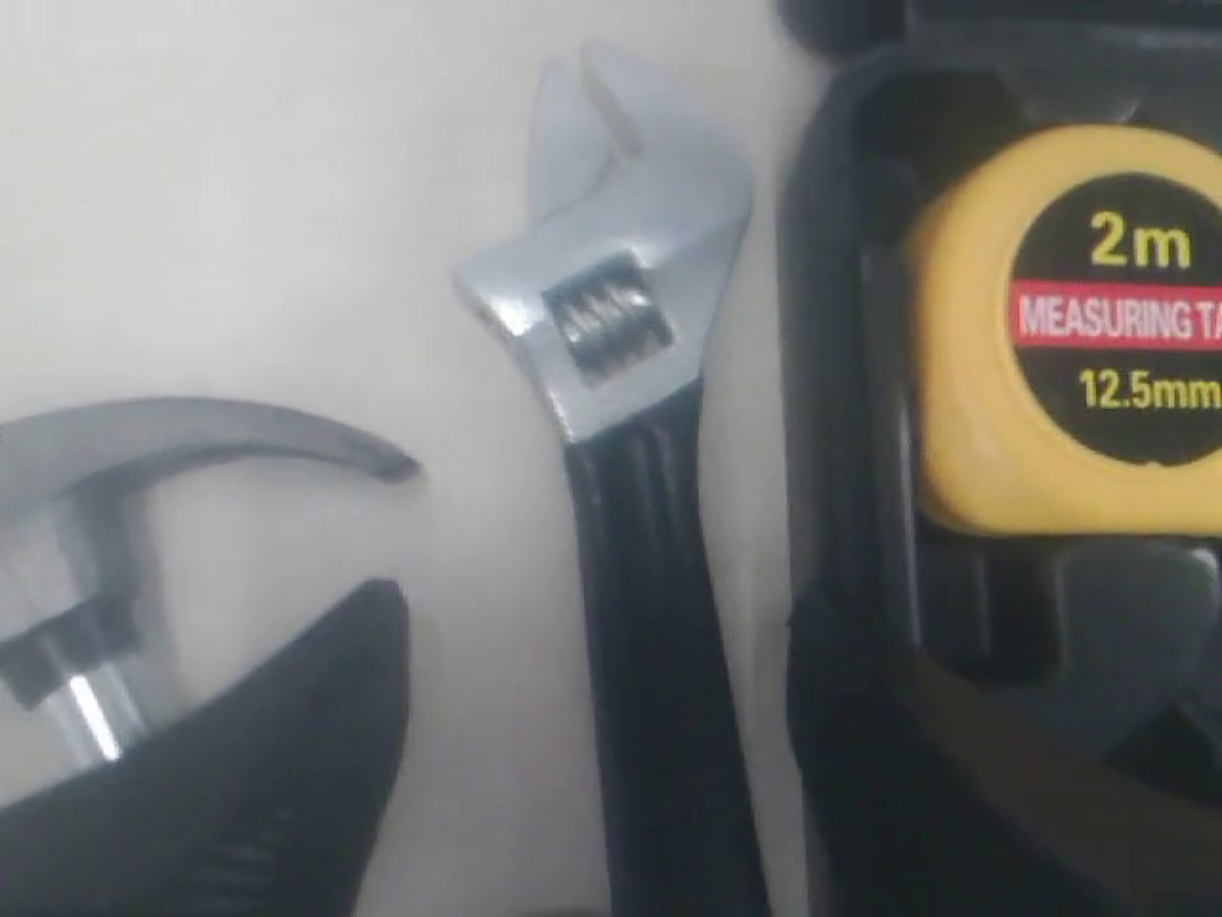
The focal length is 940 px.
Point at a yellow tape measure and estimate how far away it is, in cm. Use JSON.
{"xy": [1066, 266], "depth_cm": 13.1}
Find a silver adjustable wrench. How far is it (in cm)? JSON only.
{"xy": [604, 297], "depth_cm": 15.1}
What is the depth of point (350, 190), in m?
0.153
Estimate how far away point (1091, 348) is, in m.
0.130
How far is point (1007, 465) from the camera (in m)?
0.127
